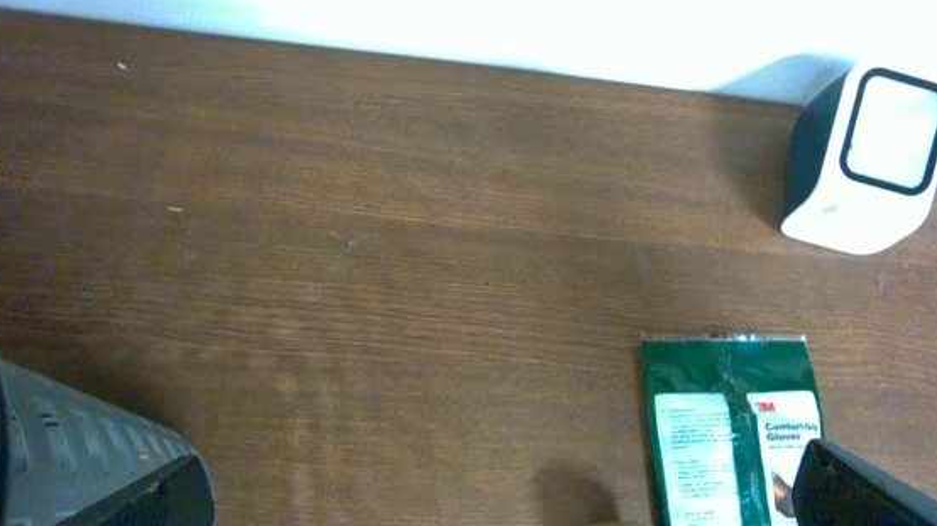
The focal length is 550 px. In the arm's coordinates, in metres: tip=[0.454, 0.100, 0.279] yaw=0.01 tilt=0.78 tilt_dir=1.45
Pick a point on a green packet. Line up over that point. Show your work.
Green packet: at (734, 410)
Going straight down, the gripper lands at: (435, 472)
Offset right in the picture ≈ 0.213 m
Offset up in the picture ≈ 0.043 m
Picture right, in the arm's axes = (cos(yaw), sin(yaw)) = (cos(0.01), sin(0.01)) = (1.000, 0.010)
Picture up, in the arm's axes = (-sin(yaw), cos(yaw)) = (-0.010, 1.000)
Move = offset right · picture right + offset up · picture up = 0.213 · (1.000, 0.010) + 0.043 · (-0.010, 1.000) = (0.213, 0.045) m
Goal = tip + move = (0.454, 0.100) + (0.213, 0.045) = (0.667, 0.145) m
Distance to move = √(0.213² + 0.045²) = 0.218 m
Already lined up (within 0.02 m)? 0.218 ≥ 0.02, so no
